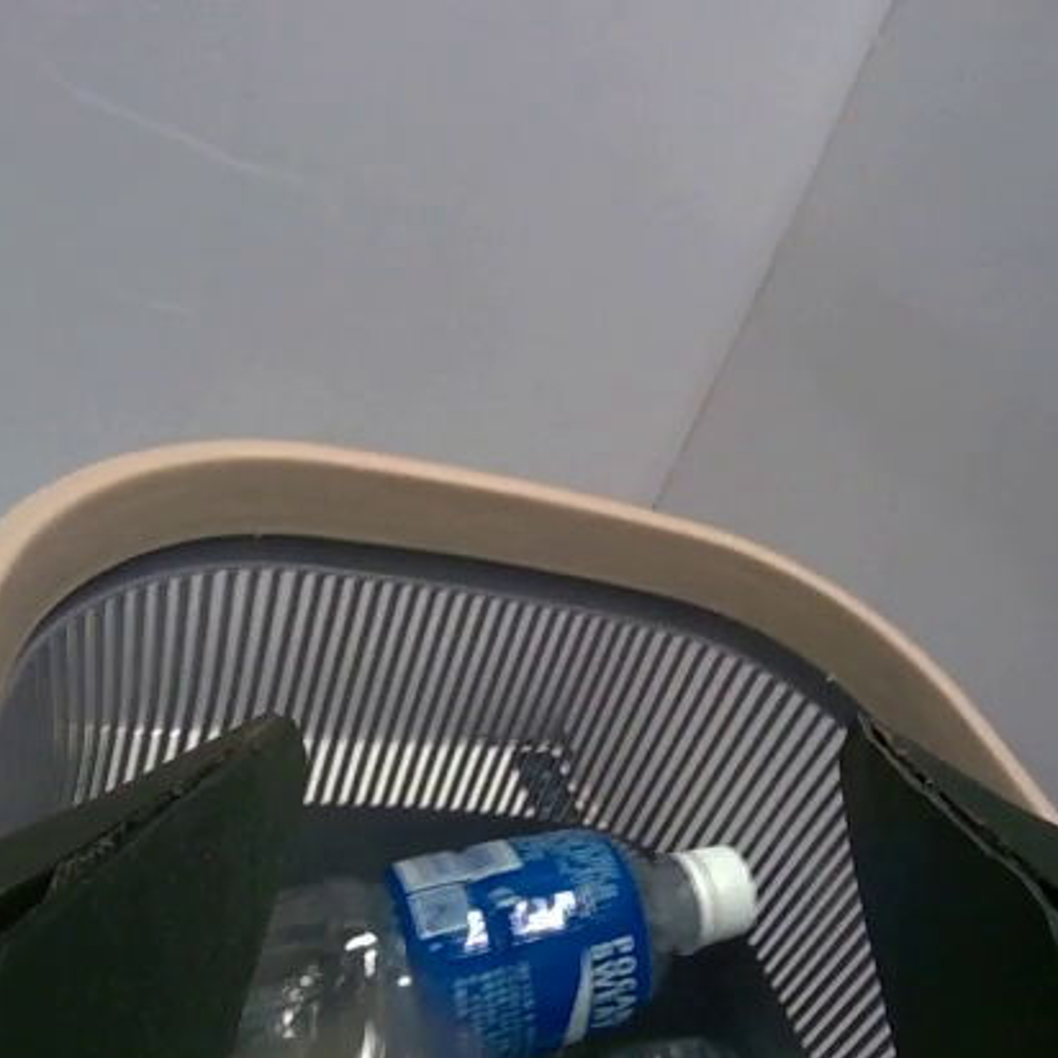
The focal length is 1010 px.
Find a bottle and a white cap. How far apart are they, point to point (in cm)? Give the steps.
Bottle: pixel (535, 938), depth ≈ 28.4 cm
White cap: pixel (722, 879), depth ≈ 33.2 cm
Gap in the image plane ≈ 5.8 cm
Depth gap = 33.2 − 28.4 = 4.8 cm
Total distance = √(gap in the image plane² + depth gap²) = √(5.8² + 4.8²) = 7.5 cm
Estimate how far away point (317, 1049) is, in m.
0.268
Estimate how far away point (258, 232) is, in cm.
48.7
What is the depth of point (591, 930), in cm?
29.1
